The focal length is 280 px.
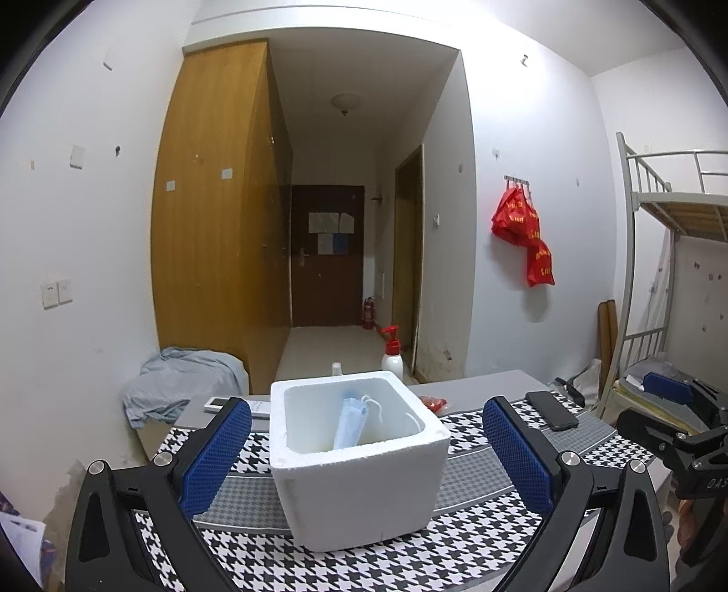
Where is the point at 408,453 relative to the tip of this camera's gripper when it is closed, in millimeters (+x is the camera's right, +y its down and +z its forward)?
(39, 91, 104)

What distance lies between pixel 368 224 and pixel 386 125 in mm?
1518

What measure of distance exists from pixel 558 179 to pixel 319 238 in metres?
3.100

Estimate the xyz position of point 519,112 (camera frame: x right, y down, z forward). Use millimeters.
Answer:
(1023, -1361, 1280)

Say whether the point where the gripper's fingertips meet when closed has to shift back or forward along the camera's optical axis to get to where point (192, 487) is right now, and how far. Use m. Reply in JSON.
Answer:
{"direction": "back", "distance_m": 0.070}

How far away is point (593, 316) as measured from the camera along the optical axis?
1.737 m

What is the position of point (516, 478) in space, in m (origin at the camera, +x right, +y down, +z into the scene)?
(0.051, 0.055, 0.074)

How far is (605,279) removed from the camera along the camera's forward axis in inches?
66.60

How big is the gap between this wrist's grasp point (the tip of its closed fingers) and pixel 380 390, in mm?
265

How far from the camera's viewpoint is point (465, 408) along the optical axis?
580mm

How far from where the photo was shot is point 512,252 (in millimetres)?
1474

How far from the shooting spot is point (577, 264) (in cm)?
159.4

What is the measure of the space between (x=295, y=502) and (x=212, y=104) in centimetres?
183.8

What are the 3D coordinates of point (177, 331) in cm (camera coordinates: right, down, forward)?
(-108.8, 8.3, 135.5)

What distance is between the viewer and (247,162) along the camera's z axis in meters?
1.269

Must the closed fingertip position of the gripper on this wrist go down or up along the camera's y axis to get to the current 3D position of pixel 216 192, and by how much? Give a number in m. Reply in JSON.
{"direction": "up", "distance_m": 0.692}

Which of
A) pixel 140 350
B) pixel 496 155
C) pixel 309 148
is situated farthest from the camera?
pixel 309 148

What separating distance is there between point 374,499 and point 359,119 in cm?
322.8

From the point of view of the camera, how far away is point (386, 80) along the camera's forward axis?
169.9cm

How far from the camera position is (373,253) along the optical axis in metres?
3.994

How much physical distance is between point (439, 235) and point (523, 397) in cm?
149.5

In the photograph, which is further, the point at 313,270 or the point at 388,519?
the point at 313,270

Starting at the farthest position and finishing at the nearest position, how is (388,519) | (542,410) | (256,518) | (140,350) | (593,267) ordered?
1. (593,267)
2. (140,350)
3. (542,410)
4. (256,518)
5. (388,519)

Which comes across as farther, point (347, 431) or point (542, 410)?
point (542, 410)

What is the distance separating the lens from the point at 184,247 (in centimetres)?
126.3

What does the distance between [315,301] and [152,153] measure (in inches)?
121.50
